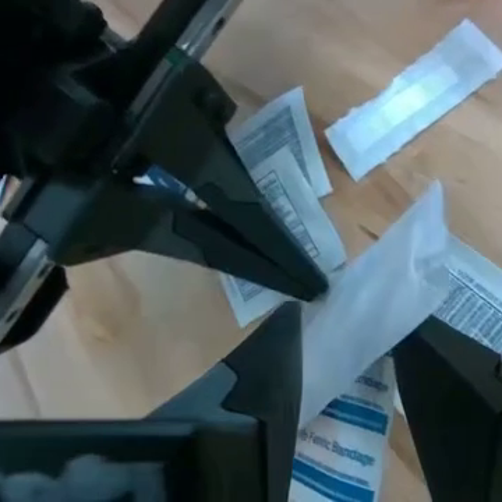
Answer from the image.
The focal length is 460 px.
The thin white packet at (388, 292) sits 30 millimeters from the gripper's fingertips.
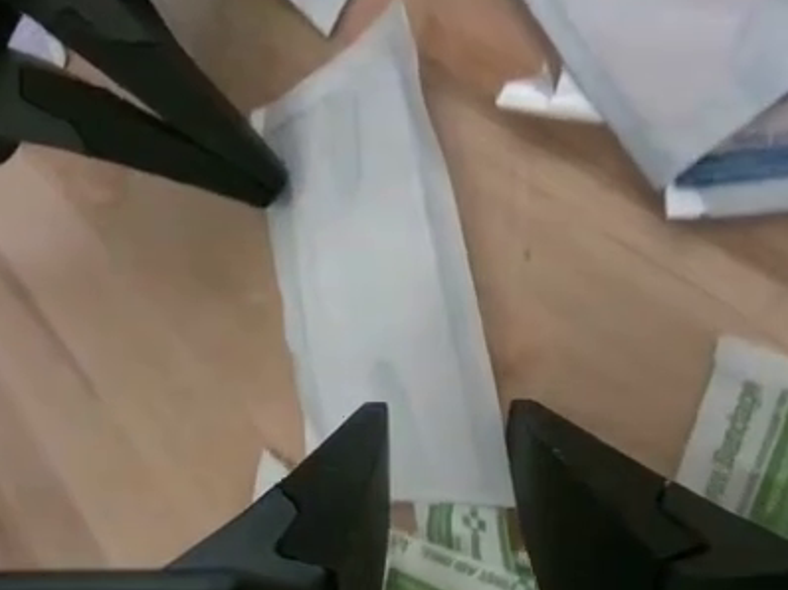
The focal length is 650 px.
The plain white packet at (383, 323) sits 28 millimeters from the gripper's fingertips.
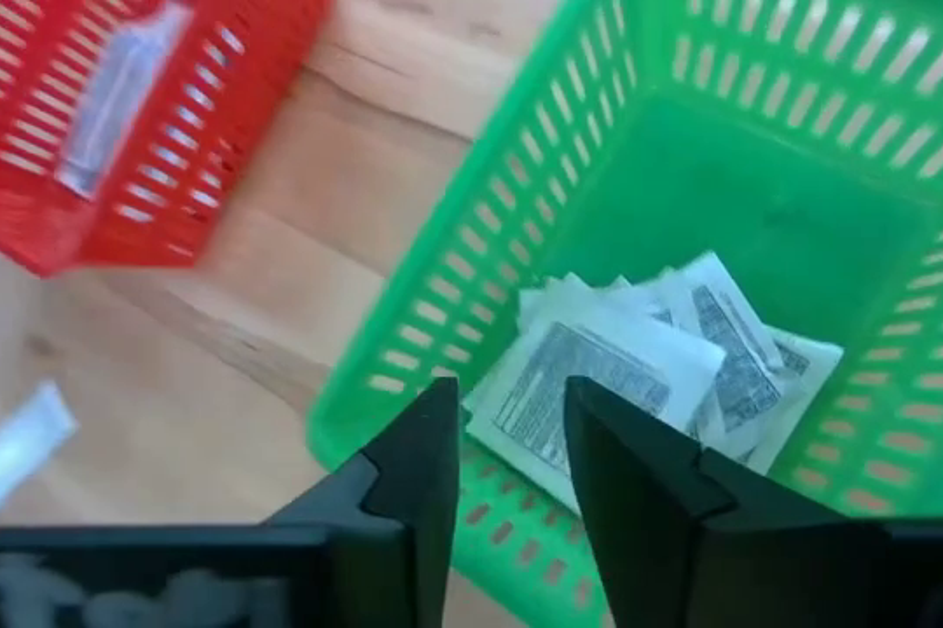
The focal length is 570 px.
The thin white packet at (603, 342) sits 51 millimeters from the gripper's fingertips.
